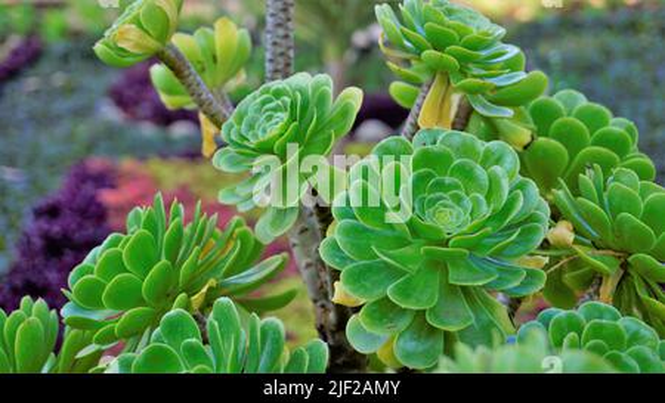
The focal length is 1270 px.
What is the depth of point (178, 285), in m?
0.91
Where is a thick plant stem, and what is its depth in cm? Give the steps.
Pixel: (324, 294)
Edges: (300, 208), (348, 371)
Apparent size = √((348 - 300)² + (371 - 208)²) = 170 px
True size ≈ 13.4 cm
Distance = focal length × true size / apparent size = 1270 × 13.4 / 170 = 100.1 cm
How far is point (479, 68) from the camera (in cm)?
90.9
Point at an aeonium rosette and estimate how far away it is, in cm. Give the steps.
Pixel: (433, 244)
Edges: (377, 350), (489, 143)
Apparent size = √((489 - 377)² + (350 - 143)²) = 235 px
True size ≈ 15.1 cm
Distance = focal length × true size / apparent size = 1270 × 15.1 / 235 = 81.6 cm
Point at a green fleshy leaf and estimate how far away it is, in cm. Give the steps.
Pixel: (418, 344)
Edges: (407, 365), (429, 325)
Apparent size = √((429 - 407)² + (365 - 325)²) = 46 px
True size ≈ 2.9 cm
Distance = focal length × true size / apparent size = 1270 × 2.9 / 46 = 80.1 cm
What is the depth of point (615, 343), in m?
0.77
